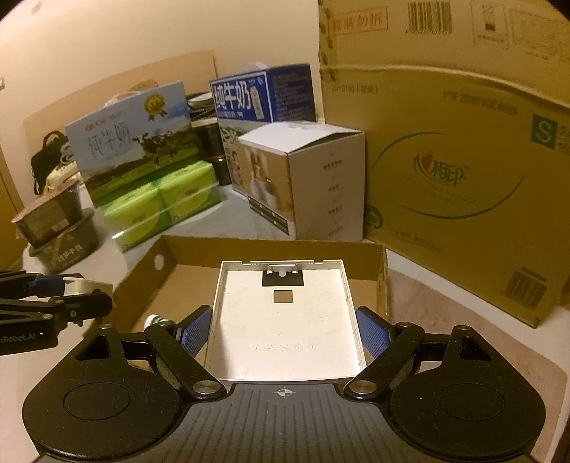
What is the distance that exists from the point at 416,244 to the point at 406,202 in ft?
0.21

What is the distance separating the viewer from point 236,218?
53.5 centimetres

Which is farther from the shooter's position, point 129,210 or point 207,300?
point 129,210

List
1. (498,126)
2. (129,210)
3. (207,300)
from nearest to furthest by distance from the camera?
1. (498,126)
2. (207,300)
3. (129,210)

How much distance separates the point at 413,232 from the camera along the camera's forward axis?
347 millimetres

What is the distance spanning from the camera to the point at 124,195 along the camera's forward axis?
19.60 inches

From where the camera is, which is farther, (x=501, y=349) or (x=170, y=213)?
(x=170, y=213)

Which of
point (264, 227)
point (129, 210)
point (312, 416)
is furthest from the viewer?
point (129, 210)

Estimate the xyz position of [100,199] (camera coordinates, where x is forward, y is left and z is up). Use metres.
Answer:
(0.469, 0.394, 0.100)

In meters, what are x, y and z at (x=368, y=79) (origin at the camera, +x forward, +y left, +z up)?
(0.279, -0.107, 0.211)

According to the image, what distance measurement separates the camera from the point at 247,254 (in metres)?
0.37

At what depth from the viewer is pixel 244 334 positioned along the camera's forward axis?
13.4 centimetres

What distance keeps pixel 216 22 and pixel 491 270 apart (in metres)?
1.87

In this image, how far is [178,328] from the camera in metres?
0.10

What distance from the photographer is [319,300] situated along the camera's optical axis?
0.15 metres

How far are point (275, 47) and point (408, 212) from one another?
1.22 metres

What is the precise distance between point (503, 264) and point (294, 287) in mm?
274

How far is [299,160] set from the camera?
0.938 feet

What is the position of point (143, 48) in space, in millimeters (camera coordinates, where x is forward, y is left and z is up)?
(1138, 877, 1231)

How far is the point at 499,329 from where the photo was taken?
0.25 meters

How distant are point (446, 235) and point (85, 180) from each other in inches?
25.55

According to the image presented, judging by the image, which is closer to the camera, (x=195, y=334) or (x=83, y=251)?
(x=195, y=334)

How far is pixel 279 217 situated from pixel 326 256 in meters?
0.08
